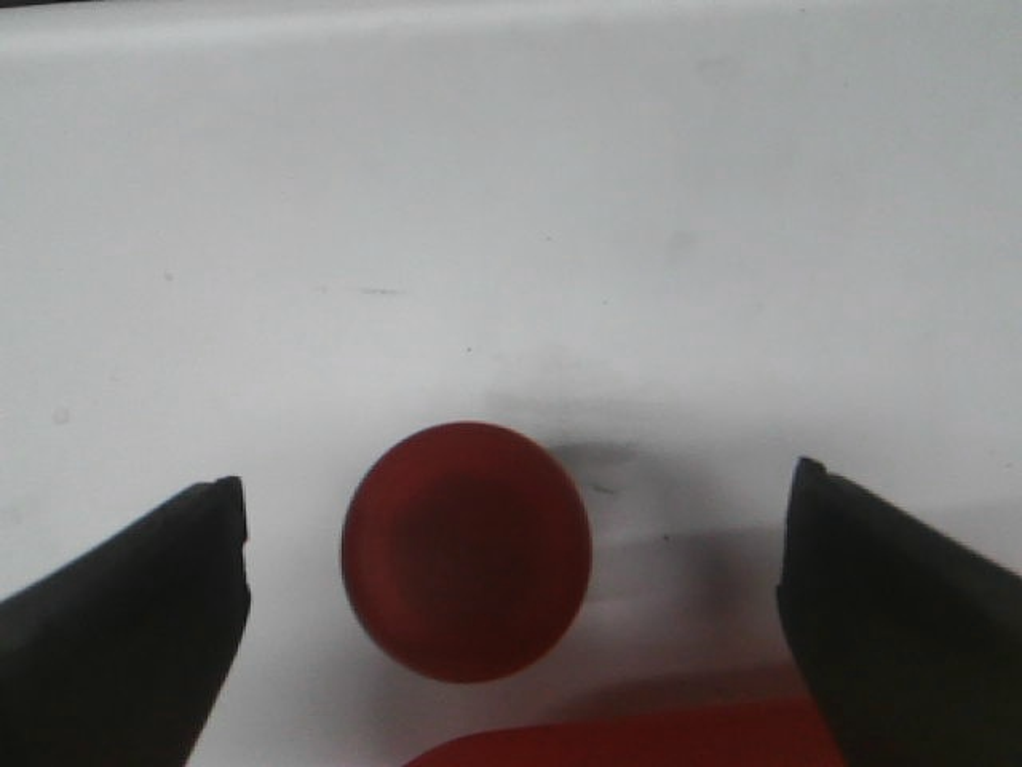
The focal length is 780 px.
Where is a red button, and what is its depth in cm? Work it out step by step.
Location: (467, 550)
Opposite edges: (466, 422), (466, 681)
Size in pixels = 681 − 422 = 259 px
Physical size ≈ 3.8 cm
Depth = focal length × physical size ÷ size in pixels = 780 × 3.8 ÷ 259 = 11.4 cm
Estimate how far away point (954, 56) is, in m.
0.225
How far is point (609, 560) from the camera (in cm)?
18.9
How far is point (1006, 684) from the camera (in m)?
0.068
